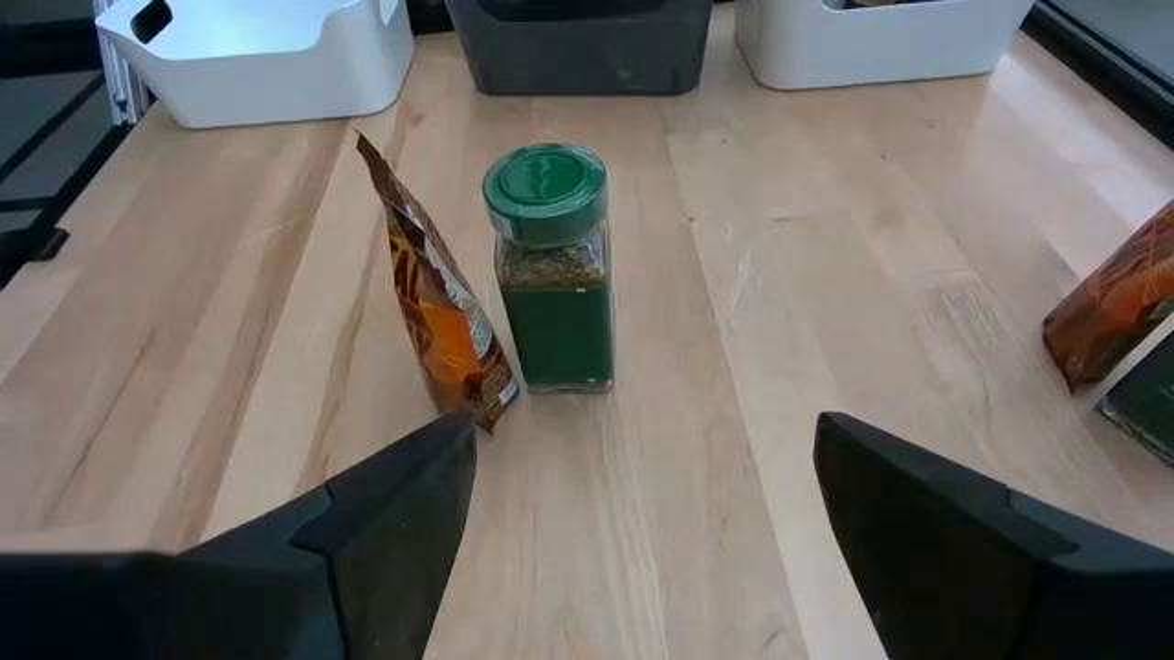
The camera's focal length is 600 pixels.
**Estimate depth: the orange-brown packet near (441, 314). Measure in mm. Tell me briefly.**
211 mm, roughly.

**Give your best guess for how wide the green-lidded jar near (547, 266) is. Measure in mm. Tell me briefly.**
Around 43 mm across.

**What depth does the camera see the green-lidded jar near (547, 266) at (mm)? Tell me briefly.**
I'd say 219 mm.

